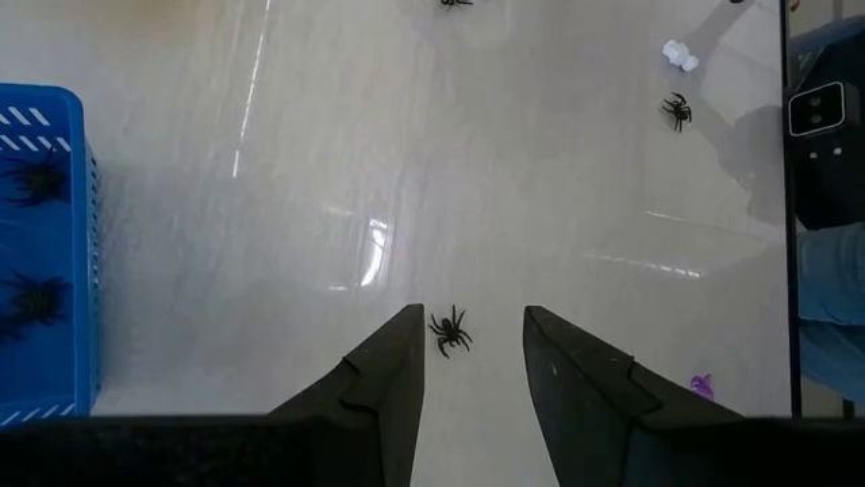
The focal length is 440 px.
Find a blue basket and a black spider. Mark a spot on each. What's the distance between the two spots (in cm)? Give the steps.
Blue basket: pixel (49, 359), depth: about 21.6 cm
Black spider: pixel (41, 177), depth: about 22.1 cm
Offset in the image plane: about 9.2 cm
Depth offset = 22.1 - 21.6 = 0.5 cm
Straight-line distance = sqrt(offset in the image plane^2 + depth offset^2) = sqrt(9.2^2 + 0.5^2) = 9.2 cm
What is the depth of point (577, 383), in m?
0.07
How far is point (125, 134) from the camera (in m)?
0.24
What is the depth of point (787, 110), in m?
0.44
